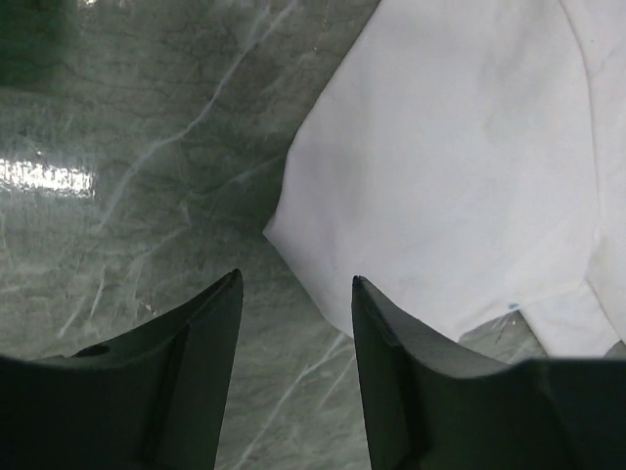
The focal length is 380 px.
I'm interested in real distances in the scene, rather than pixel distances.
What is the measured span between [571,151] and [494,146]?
64 millimetres

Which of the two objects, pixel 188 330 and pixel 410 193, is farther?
pixel 410 193

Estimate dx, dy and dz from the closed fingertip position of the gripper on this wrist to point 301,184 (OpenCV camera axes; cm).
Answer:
(0.1, -4.2, 3.0)

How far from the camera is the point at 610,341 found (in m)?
0.37

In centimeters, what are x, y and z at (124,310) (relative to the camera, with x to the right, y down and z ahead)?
(-8.6, 3.4, 17.6)

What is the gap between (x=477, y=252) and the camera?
9.60 inches

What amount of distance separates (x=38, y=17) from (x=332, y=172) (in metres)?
0.12

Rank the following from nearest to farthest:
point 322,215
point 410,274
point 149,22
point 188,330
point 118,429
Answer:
point 118,429 < point 188,330 < point 149,22 < point 322,215 < point 410,274

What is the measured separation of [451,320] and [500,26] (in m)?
0.18

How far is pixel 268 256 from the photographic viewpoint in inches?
7.49

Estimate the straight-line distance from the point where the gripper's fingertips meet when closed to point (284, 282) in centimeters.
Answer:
5.2

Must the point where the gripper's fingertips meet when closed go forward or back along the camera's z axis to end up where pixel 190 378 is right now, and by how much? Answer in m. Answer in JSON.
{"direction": "back", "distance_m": 0.060}

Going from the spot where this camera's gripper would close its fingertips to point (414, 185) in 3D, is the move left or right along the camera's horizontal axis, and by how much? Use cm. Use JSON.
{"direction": "right", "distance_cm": 6.0}

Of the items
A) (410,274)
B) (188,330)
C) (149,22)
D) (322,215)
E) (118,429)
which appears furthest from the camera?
(410,274)

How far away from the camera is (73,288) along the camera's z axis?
0.534 feet

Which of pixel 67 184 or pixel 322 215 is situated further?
pixel 322 215

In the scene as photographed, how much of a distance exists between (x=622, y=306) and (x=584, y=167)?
18.5 centimetres

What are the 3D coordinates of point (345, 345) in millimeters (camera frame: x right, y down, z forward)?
(21, 67, 239)

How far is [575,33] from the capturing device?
19.6 centimetres

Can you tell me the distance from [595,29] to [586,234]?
143 mm

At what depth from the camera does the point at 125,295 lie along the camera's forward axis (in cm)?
17.3

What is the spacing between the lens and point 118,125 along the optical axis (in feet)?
0.47

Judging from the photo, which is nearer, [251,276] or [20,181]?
[20,181]

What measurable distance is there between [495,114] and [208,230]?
15.9 centimetres

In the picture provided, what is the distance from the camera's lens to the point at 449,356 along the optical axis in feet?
0.24

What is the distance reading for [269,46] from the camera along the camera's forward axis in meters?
0.15

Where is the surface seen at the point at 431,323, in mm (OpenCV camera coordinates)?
(81, 58, 257)
